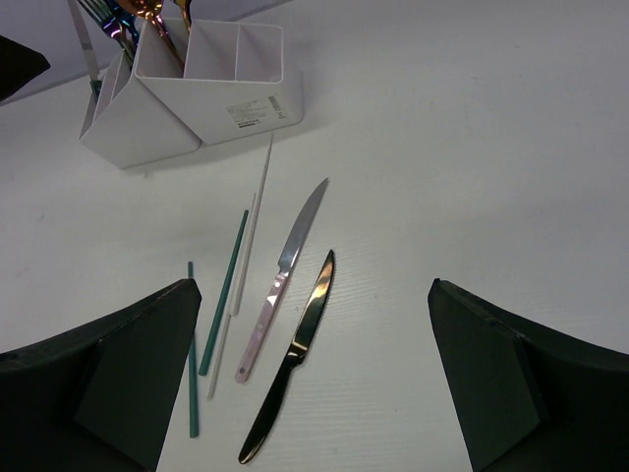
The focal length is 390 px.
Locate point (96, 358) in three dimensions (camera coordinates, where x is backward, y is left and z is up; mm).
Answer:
(-82, 46, -26)

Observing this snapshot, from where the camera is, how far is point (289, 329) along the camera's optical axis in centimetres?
38.5

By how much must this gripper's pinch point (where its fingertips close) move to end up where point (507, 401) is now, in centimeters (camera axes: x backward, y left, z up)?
(6.1, -4.5, -1.8)

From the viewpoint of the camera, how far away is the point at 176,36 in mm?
454

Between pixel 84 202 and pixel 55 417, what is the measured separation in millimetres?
573

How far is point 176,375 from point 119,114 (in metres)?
0.41

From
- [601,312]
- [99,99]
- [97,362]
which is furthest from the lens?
[99,99]

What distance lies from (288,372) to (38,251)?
16.78 inches

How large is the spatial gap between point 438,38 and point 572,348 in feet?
1.57

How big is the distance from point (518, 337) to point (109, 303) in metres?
0.49

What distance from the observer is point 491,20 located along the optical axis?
0.45 metres

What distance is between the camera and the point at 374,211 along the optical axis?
1.327ft

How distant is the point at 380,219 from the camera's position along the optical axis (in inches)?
15.70

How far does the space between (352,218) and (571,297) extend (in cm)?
20.7

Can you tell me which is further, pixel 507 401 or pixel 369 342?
pixel 369 342

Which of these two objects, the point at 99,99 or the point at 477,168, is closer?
the point at 477,168

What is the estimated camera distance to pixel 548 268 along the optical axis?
33.0cm

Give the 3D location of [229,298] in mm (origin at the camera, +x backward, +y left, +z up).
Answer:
(-422, 89, -70)

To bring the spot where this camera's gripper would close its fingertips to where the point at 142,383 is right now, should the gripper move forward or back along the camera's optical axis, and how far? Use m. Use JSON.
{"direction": "back", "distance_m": 0.046}

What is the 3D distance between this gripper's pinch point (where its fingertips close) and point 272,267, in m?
0.27

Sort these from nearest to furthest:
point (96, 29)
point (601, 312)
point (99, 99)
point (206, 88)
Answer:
1. point (601, 312)
2. point (206, 88)
3. point (99, 99)
4. point (96, 29)

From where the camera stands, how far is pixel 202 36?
0.46 meters

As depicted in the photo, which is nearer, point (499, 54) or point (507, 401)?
point (507, 401)

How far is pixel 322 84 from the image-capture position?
19.61 inches

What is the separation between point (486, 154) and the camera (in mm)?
389

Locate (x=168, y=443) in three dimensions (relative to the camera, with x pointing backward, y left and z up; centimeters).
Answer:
(-38.0, 14.1, -20.7)

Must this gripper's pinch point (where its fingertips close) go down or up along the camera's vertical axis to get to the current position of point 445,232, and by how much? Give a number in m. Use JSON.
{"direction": "up", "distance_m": 0.023}
